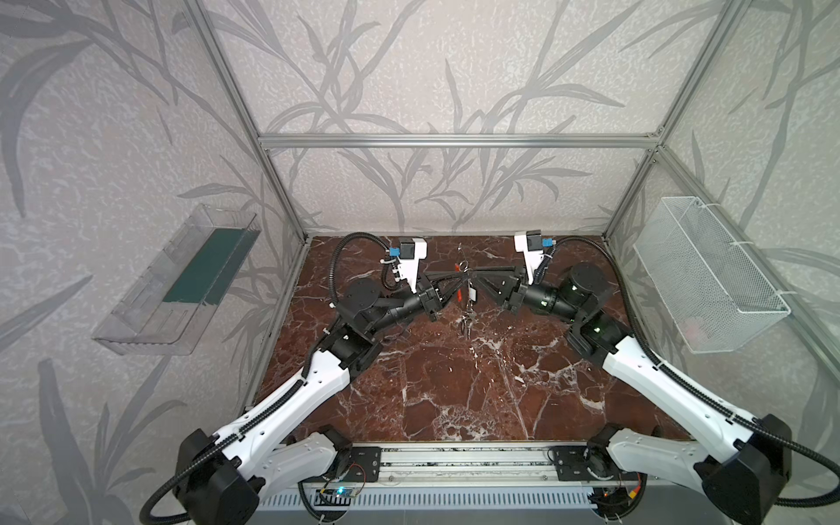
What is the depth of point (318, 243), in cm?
122.2
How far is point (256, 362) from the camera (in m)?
0.966
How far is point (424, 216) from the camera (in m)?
1.222
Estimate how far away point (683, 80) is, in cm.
86.1
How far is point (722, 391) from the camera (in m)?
0.781
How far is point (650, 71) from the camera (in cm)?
85.1
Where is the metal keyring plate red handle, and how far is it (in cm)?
(464, 269), 61.2 cm
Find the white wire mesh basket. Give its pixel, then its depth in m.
(719, 299), 0.641 m
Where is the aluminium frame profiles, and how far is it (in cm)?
(759, 265), 66.2 cm
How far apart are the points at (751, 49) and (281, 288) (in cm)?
143.8
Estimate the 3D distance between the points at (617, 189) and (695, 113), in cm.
31.4
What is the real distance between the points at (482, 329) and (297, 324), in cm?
57.3
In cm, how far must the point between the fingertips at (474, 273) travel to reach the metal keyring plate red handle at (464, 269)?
2.5
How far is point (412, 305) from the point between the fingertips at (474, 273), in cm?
13.8
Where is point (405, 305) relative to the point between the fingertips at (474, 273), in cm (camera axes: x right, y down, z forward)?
-12.8, 5.4, -5.7
